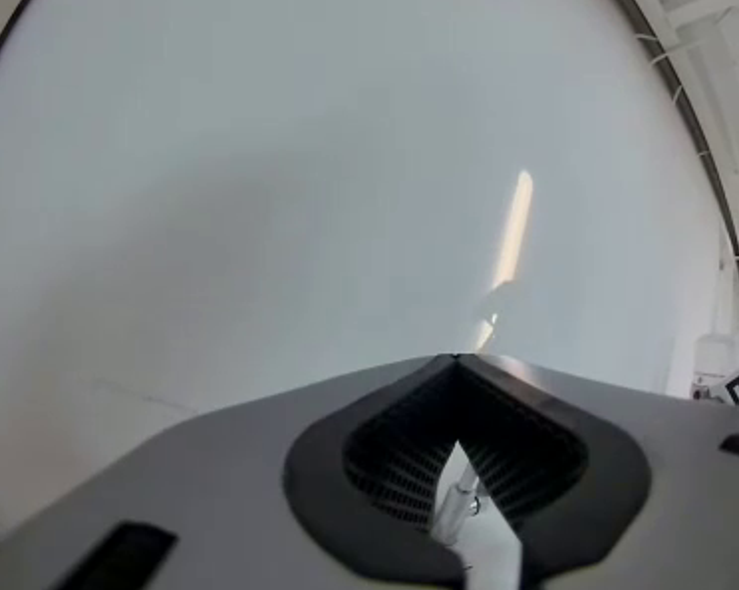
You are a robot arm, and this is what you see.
**Estimate the camera's range to pixel column 310, row 223. (in centimetres) Round it. Answer in JSON.**
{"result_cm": 42}

**So which is further, pixel column 364, row 322 or the white wall at column 314, row 144? Answer in JSON.**
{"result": "pixel column 364, row 322"}

**How far from the camera would you say pixel column 265, row 382 is in centimetres? Round it. Answer in JSON.**
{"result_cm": 42}

**Tell me how far into the scene pixel column 676, row 138 sits, measured from the camera. (in centimetres) Round it. Answer in JSON.**
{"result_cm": 99}

**Estimate depth: pixel column 698, row 58. (in centimetres) Round it. Answer in JSON.**
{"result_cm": 68}

**Can you estimate how far pixel column 318, row 52 is from the white wall at column 314, row 144 in centimetres? Round it. Answer in JSON.**
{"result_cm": 15}

**Does the gap between the lens and pixel column 318, row 52 exceed 80 centimeters? Answer in JSON.**
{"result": false}

**Length of the straight line joining pixel column 364, row 322 and pixel column 310, row 223 in centimetres? Round it. Answer in JSON.**
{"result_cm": 16}

